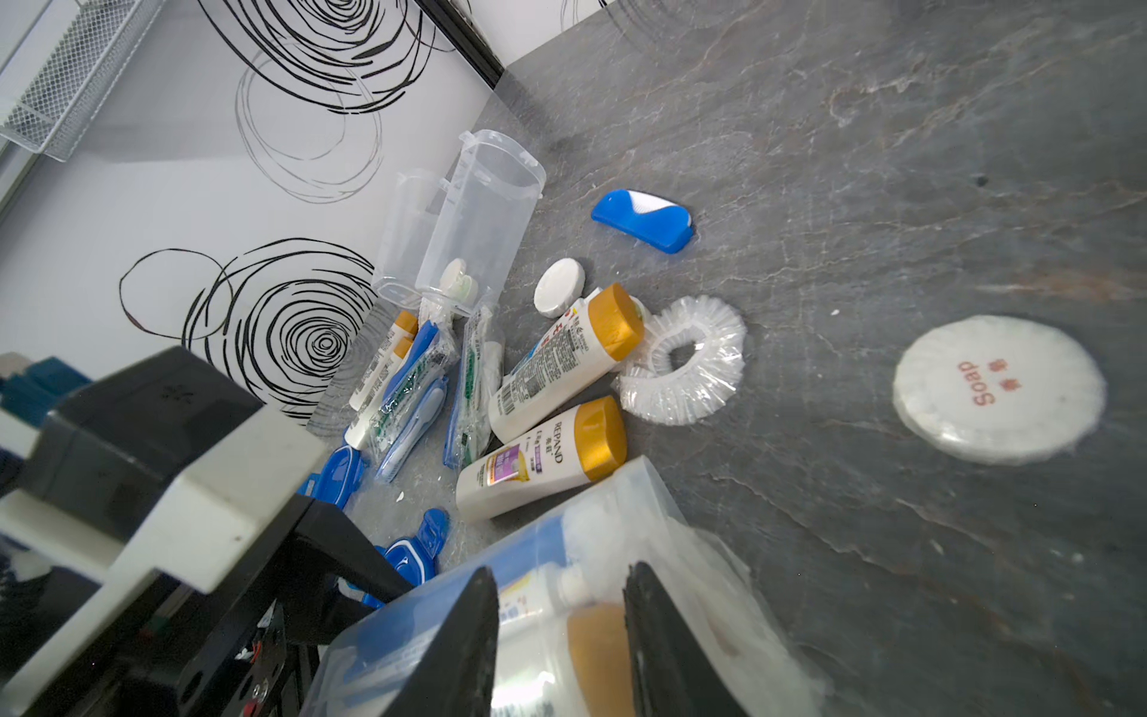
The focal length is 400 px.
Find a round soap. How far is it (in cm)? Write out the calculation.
Pixel: (997, 384)
Endpoints: (992, 464), (1006, 317)
Size in pixels = sqrt((1006 - 992)^2 + (464 - 317)^2) = 148 px
Real size: about 4.5 cm
Distance from the camera = focal length * real size / size in pixels = 400 * 4.5 / 148 = 12.2 cm
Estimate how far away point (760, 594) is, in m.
0.151
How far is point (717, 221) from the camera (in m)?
0.239
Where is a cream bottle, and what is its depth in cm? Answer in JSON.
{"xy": [595, 334], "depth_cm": 21.7}
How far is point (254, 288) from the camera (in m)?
0.607
